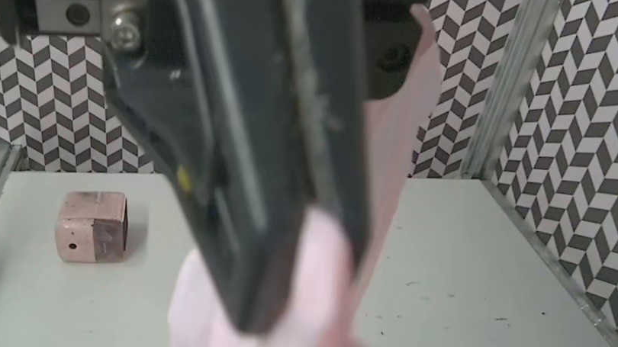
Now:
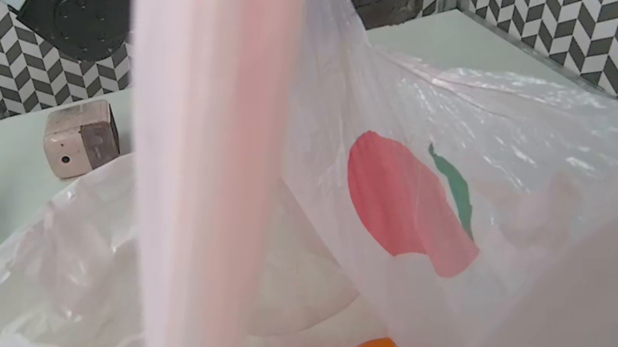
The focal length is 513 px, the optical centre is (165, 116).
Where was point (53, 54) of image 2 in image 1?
[82, 119]
